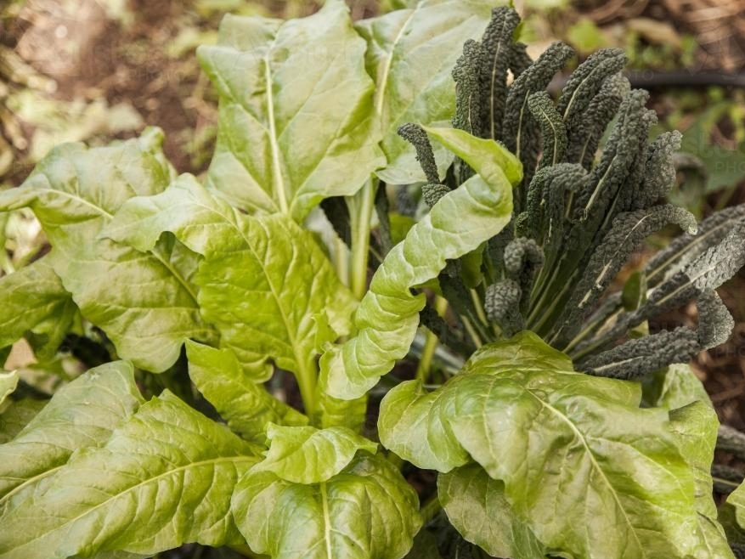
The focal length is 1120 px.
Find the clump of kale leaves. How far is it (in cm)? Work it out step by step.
Position in the image: (580, 217)
Opposite edges: (473, 41), (667, 364)
Apparent span = √((667 - 473)² + (364 - 41)²) = 377 px
Physical span ≈ 36.8 cm
Distance = focal length · physical span / apparent span = 1120 · 36.8 / 377 = 109.3 cm
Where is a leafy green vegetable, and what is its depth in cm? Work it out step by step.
Position in the image: (424, 263)
Opposite edges: (335, 396), (500, 146)
Apparent span = √((500 - 335)² + (396 - 146)²) = 300 px
Physical span ≈ 26.4 cm
Distance = focal length · physical span / apparent span = 1120 · 26.4 / 300 = 98.6 cm
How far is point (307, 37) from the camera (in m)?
1.277
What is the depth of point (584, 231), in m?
1.089
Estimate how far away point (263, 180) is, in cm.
130.0
